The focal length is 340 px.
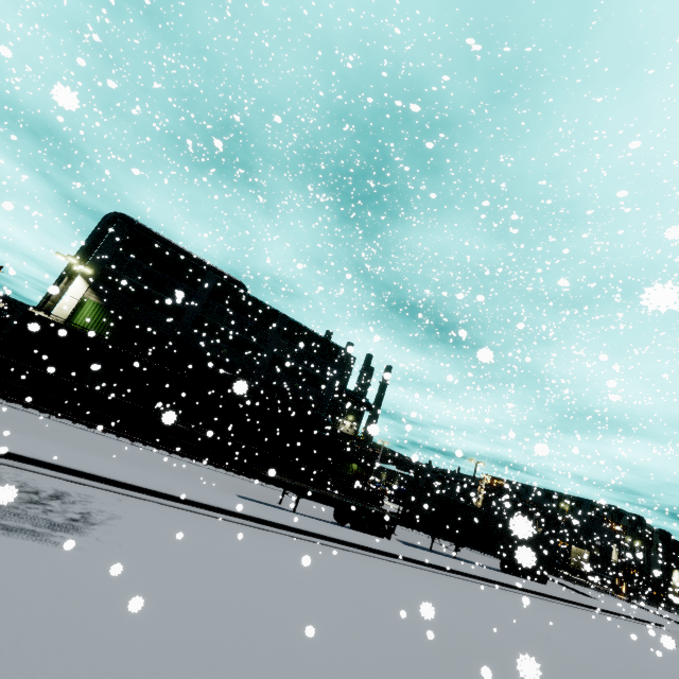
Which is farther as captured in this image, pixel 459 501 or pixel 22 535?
pixel 459 501

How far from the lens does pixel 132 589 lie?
5695 mm

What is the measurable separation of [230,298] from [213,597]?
29171mm

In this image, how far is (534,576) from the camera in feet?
89.9

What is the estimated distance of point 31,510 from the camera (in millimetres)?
7145

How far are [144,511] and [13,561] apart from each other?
186 inches

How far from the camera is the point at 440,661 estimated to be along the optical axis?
24.1 ft

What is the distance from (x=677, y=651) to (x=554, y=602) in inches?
280

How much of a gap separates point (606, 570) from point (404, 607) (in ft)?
227

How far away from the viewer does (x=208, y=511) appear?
11.9 meters

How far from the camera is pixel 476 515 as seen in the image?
25.1m

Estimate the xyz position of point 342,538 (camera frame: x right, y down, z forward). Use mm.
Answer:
(115, 8624, 14719)

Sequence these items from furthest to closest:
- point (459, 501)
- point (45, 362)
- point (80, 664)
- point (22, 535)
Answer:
1. point (459, 501)
2. point (45, 362)
3. point (22, 535)
4. point (80, 664)

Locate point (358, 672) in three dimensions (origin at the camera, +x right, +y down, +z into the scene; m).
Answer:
(0.32, 5.66, 5.77)

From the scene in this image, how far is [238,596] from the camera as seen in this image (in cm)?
680

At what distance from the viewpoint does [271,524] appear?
13.1 m

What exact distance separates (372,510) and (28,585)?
17857 mm

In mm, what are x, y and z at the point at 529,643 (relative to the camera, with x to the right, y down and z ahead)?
(6179, 9862, 11016)

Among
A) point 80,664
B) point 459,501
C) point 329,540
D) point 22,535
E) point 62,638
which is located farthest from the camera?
point 459,501

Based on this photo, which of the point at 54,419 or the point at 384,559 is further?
the point at 54,419

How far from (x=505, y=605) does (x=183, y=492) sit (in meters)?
14.9

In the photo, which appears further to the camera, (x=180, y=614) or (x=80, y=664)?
(x=180, y=614)

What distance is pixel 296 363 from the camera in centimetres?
3578
